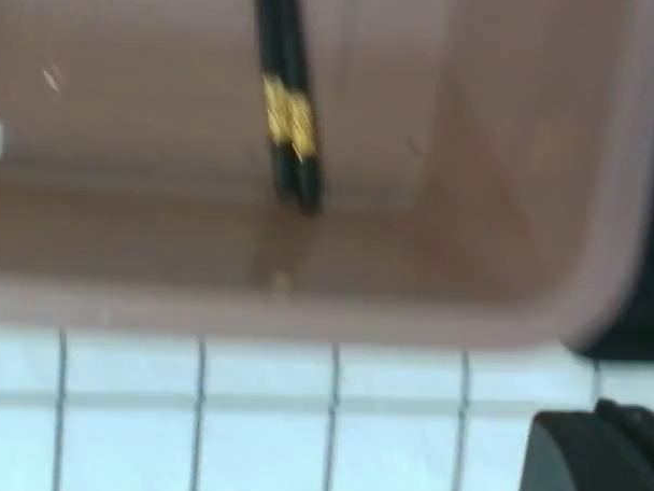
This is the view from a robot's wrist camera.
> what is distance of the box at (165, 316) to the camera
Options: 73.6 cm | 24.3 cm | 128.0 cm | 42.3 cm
24.3 cm
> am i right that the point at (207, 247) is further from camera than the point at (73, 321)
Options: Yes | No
Yes
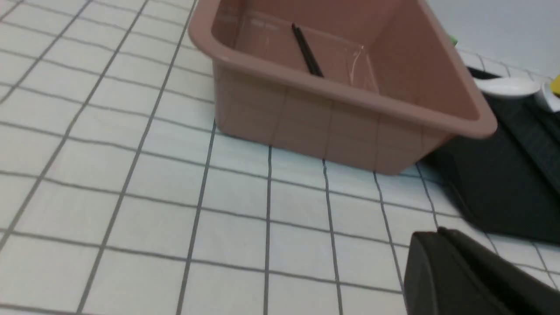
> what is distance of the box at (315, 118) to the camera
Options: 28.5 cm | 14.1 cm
28.5 cm
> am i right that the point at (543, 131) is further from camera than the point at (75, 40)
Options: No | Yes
Yes
